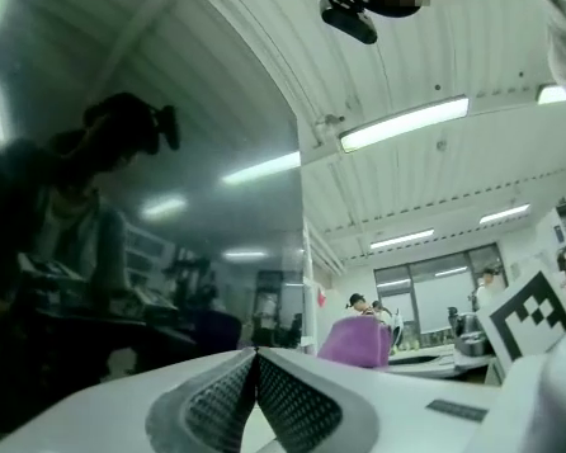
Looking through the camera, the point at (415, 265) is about 4.38 metres away.
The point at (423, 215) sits 3.02 metres from the camera.
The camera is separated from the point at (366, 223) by 3.45 metres.
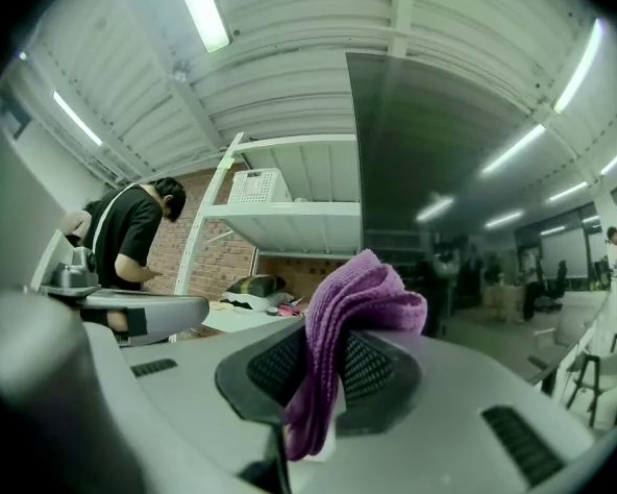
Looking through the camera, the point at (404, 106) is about 0.15 metres away.
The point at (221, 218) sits 0.64 metres from the camera.
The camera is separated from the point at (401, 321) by 0.07 metres.
